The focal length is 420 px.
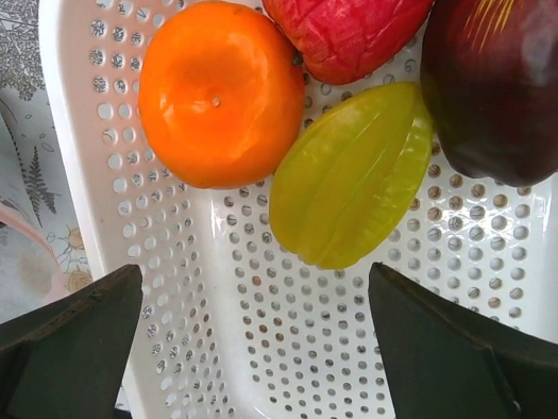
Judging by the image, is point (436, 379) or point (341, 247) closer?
point (436, 379)

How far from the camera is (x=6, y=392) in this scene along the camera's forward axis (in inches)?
2.65

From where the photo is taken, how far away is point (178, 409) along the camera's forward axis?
0.790 ft

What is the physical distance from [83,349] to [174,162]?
0.112 meters

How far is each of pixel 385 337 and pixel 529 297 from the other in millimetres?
144

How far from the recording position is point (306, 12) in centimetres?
15.6

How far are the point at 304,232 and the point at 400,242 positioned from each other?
0.218 ft

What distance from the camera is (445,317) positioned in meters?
0.095

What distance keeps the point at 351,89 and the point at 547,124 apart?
0.317 feet

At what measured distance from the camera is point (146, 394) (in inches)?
8.45

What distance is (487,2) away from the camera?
141 millimetres

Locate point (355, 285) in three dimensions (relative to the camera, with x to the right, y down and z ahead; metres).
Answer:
(0.046, 0.046, 0.255)

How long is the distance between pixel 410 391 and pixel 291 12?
0.443 feet

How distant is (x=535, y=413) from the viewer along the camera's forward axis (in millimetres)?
61

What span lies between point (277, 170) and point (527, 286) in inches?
5.98

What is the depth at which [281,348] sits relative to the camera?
280mm

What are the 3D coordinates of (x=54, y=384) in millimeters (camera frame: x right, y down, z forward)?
(-47, 36, 83)

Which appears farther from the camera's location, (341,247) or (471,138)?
(341,247)

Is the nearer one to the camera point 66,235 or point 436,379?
point 436,379

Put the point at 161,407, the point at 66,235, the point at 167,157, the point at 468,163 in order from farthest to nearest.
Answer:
the point at 66,235 → the point at 161,407 → the point at 167,157 → the point at 468,163

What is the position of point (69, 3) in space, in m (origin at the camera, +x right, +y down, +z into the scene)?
(-0.081, -0.080, 0.158)

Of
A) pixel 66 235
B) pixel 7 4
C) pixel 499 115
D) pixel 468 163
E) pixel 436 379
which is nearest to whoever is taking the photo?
pixel 436 379

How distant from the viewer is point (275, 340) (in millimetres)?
279
